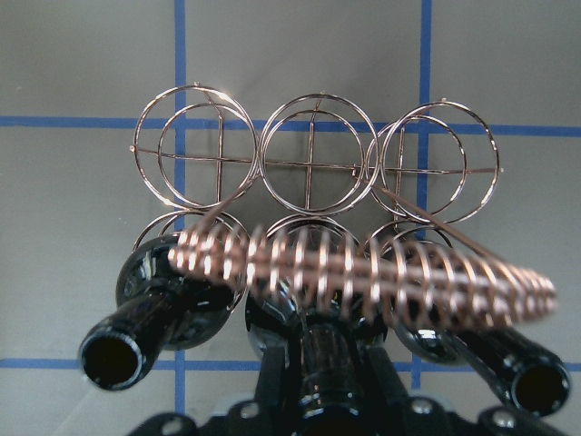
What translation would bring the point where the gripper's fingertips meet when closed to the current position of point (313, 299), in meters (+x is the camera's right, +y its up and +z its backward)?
(-0.003, 0.023, -0.027)

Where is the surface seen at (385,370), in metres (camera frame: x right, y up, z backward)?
(0.029, -0.049, -0.134)

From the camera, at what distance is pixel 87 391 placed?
0.42 m

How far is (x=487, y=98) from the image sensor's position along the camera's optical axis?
409mm

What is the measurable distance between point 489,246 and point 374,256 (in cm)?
35.5

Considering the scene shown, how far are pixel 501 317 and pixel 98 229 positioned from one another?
0.39 m

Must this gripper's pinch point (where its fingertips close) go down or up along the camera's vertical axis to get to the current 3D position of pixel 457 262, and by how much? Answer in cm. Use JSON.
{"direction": "up", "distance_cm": 4.7}

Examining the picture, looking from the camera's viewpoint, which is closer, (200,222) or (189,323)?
(189,323)

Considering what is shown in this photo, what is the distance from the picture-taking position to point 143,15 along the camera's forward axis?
15.72 inches

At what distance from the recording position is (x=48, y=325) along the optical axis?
1.359 feet

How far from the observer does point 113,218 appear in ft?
1.34

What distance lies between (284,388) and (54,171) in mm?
376

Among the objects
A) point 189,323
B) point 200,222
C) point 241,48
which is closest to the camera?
point 189,323

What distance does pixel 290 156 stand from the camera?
0.41 m

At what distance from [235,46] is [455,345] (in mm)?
325

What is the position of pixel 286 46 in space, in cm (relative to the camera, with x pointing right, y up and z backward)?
(-0.9, 16.2, -40.3)

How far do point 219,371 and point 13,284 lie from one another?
220 mm

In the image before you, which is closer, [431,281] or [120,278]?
[431,281]

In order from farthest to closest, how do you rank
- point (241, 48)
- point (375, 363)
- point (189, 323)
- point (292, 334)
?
point (241, 48) → point (189, 323) → point (292, 334) → point (375, 363)

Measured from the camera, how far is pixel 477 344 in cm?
19.5

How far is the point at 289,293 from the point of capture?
196 millimetres

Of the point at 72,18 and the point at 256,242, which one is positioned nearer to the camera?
the point at 256,242

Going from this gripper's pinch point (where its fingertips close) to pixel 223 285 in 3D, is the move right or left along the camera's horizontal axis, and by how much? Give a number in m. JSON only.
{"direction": "left", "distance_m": 0.054}

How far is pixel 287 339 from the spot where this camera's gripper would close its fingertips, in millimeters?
24

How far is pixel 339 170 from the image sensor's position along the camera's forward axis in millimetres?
411

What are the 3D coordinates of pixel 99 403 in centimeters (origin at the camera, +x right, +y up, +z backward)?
(-19.7, -18.9, -42.0)

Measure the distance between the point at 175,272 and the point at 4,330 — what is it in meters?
0.29
